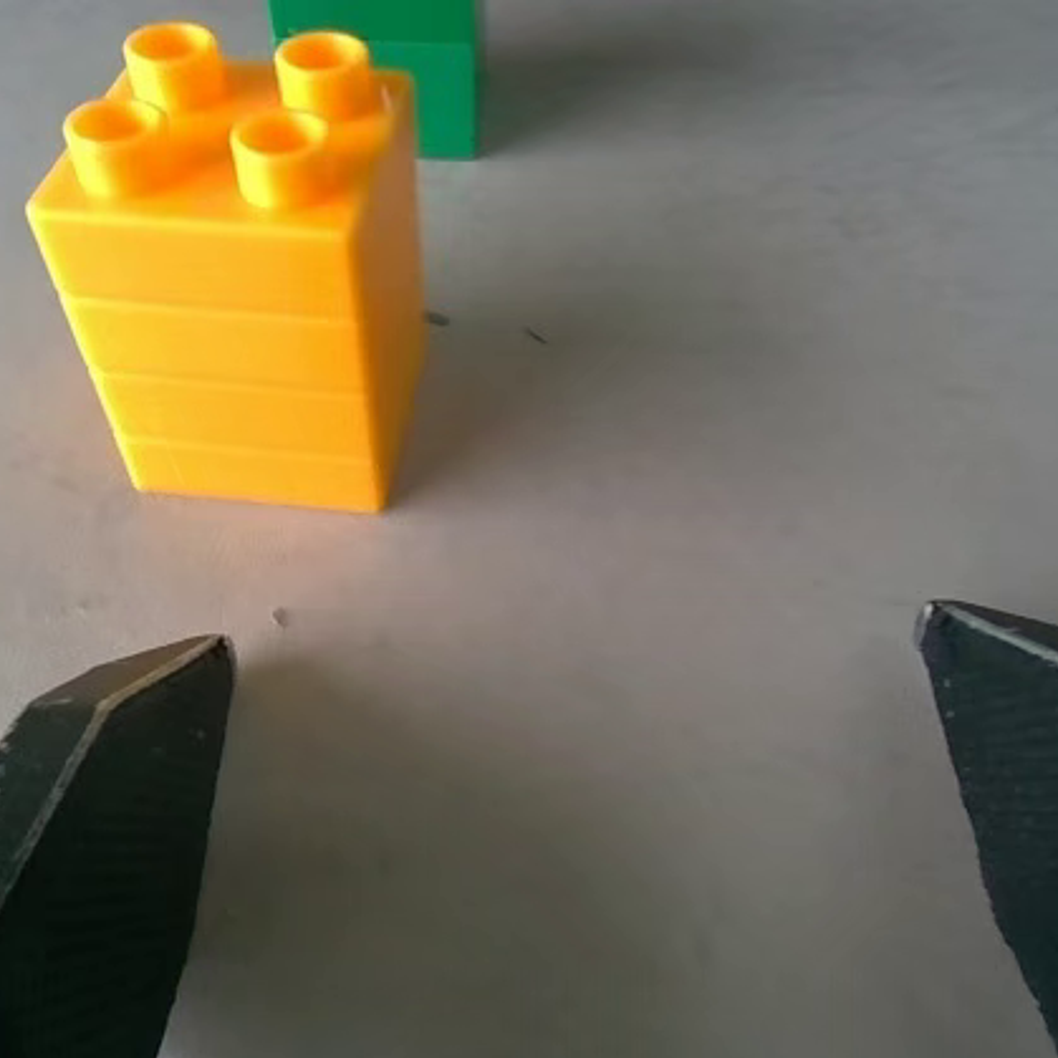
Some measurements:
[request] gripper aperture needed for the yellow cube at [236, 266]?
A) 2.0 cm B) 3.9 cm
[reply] B) 3.9 cm
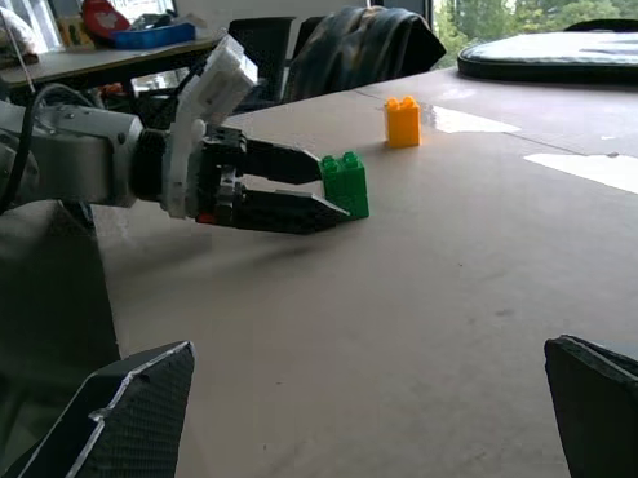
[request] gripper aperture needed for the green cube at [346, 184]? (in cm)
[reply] 3.0 cm
